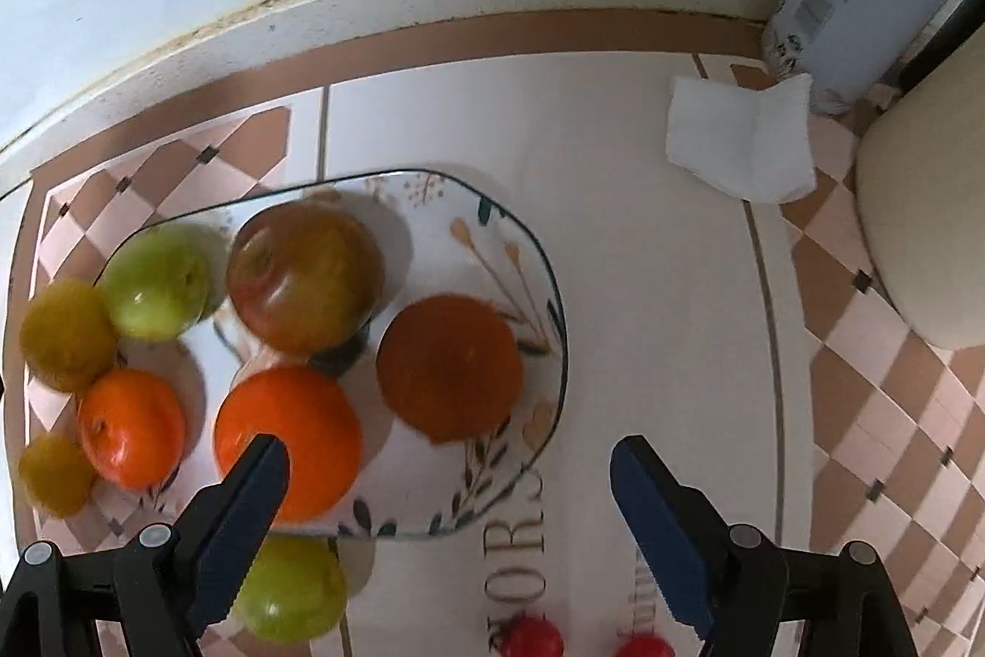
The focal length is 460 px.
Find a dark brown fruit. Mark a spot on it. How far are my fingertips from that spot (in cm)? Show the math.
Where the fingertips would meet: pixel (451, 443), depth ≈ 12.9 cm
Dark brown fruit: pixel (449, 362), depth ≈ 14.9 cm
Forward = object depth - fingertip depth = 14.9 - 12.9 = 2.0 cm
Right of the fingertips ≈ -0.1 cm
Down from the fingertips ≈ -2.1 cm
Total distance = sqrt(forward^2 + right^2 + down^2) = sqrt(2.0^2 + (-0.1)^2 + (-2.1)^2) = 2.9 cm
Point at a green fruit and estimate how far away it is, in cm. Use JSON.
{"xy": [291, 598], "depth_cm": 15.6}
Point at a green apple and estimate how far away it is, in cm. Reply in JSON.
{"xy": [154, 285], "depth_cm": 18.2}
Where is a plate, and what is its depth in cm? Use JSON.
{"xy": [444, 238], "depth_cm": 20.4}
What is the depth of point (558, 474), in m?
0.19
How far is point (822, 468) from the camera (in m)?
0.17
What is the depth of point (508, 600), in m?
0.19
